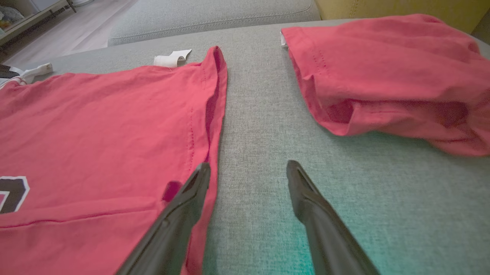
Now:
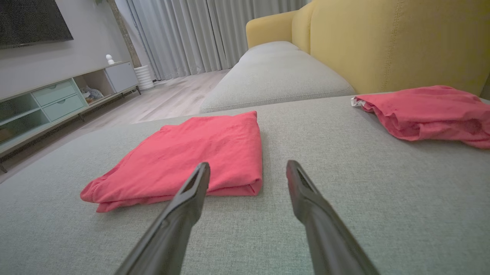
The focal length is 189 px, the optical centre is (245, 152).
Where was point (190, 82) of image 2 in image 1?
out of view
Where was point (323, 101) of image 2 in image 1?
[250, 33]
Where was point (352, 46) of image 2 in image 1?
out of view
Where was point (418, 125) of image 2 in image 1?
[353, 105]
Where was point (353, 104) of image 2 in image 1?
[283, 42]
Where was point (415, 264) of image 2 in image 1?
out of view
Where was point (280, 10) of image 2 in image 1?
out of view
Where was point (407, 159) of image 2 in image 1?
[315, 174]
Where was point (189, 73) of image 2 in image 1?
out of view
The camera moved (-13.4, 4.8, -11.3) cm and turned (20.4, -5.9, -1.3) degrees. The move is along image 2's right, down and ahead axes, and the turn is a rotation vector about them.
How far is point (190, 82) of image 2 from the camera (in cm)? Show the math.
Match in image 1: out of view, so can't triangulate
Depth by eye ~ 302.1 cm
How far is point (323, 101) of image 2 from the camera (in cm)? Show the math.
Match in image 1: (250, 33)
Lens distortion: small
With the camera's turn undone = (250, 33) rotated by (-20.4, 5.9, 1.3) degrees = (269, 112)
Parallax in x = 269 - 323 = -54 px
Pixels from centre = 269 - 245 = 24 px
Depth = (focal length * move right - pixels from centre * move ahead) / parallax = (189 * (-13.4) - 24 * (-11.3)) / (-54) = (-2532.6 - (-271.2)) / (-54) = -2261.4 / (-54) = 41.9 cm
